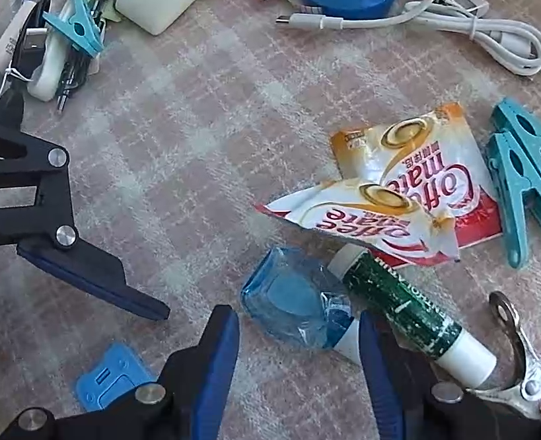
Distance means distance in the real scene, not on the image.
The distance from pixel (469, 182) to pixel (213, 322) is 110 millimeters.
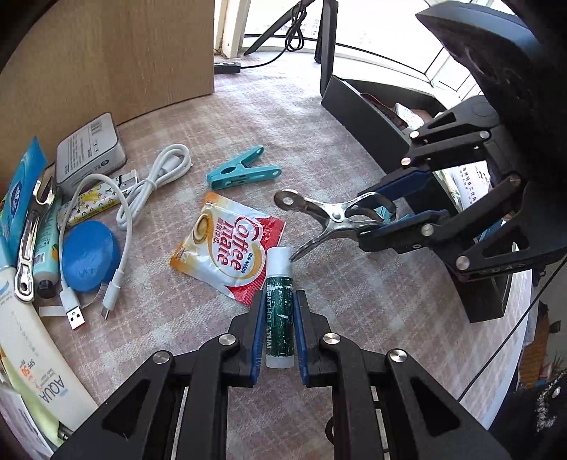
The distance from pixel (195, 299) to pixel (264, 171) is 100 millimeters.
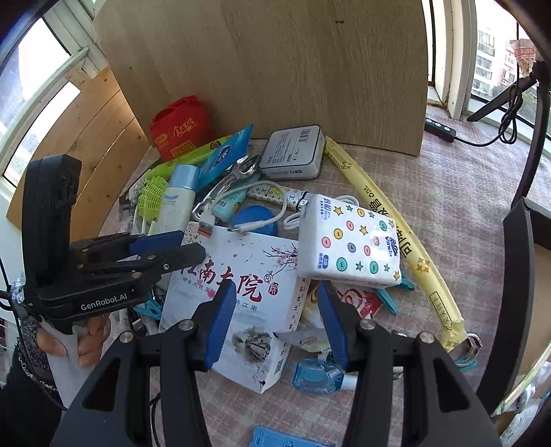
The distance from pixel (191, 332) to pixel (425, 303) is 173 millimeters.
